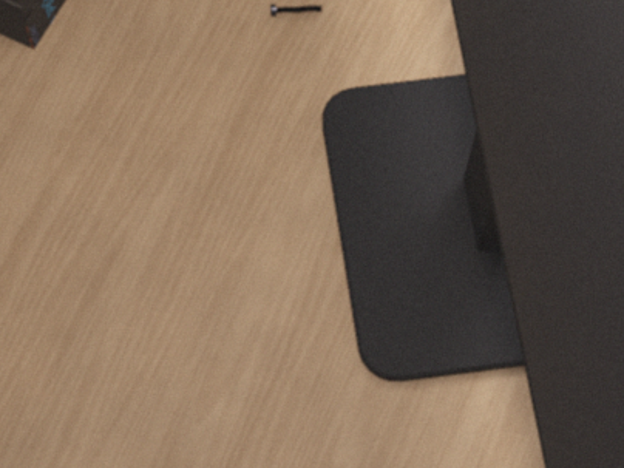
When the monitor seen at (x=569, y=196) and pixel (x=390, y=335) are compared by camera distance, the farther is pixel (x=390, y=335).
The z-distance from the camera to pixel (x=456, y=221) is 1037 mm.
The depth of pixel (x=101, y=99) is 1081 mm.
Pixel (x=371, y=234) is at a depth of 1033 mm.
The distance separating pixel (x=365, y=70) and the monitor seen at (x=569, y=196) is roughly 397 mm.
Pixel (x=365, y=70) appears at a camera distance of 1095 mm.
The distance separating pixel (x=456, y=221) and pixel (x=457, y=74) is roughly 115 mm.
